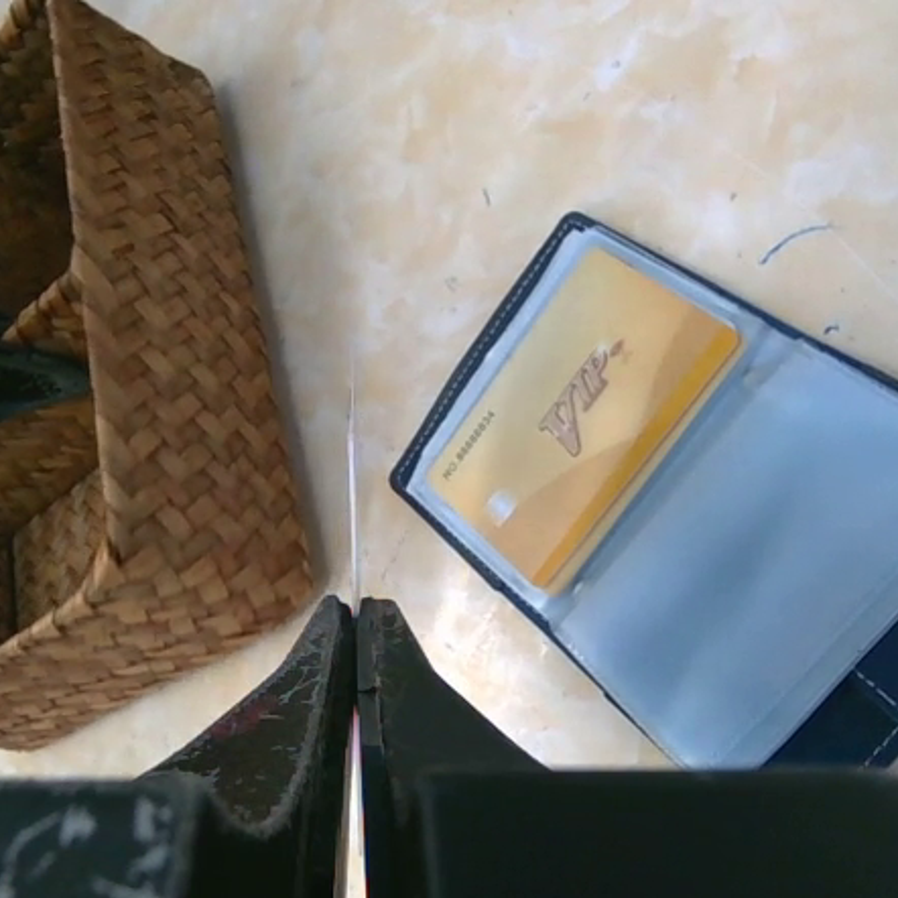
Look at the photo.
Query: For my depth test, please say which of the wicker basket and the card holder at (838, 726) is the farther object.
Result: The wicker basket is further away.
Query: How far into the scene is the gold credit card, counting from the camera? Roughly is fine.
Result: The depth is 24 centimeters.
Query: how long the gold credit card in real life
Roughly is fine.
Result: Roughly 8 centimeters at its longest.
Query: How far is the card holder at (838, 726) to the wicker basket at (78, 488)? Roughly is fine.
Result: About 32 centimeters apart.
